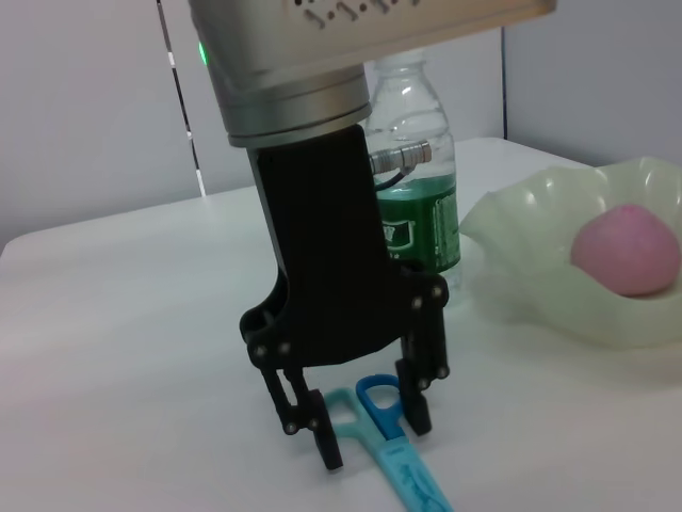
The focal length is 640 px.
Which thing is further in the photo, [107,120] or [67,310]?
[107,120]

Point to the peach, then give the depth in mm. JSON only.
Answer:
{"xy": [628, 251], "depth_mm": 398}

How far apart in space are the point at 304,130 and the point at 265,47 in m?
0.037

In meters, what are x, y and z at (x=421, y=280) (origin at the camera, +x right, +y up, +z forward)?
(0.030, -0.009, 0.265)

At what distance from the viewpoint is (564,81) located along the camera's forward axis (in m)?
0.720

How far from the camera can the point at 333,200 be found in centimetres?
23.6

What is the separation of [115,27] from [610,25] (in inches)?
19.76

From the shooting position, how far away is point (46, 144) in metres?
0.707

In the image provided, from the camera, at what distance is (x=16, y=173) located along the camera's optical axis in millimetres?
707

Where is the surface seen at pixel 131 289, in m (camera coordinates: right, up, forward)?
(-0.178, -0.026, 0.533)

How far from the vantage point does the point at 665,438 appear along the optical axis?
29.6cm

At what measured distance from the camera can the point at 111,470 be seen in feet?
1.059

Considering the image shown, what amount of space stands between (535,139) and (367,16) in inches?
25.77

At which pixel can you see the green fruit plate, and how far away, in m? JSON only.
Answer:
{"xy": [534, 277], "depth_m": 0.353}

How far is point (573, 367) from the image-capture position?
1.166 feet

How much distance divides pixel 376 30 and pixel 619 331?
0.762 feet

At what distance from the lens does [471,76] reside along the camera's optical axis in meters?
0.824

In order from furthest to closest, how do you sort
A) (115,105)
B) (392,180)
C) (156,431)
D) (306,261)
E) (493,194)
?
(115,105)
(493,194)
(392,180)
(156,431)
(306,261)

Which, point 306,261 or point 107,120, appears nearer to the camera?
point 306,261
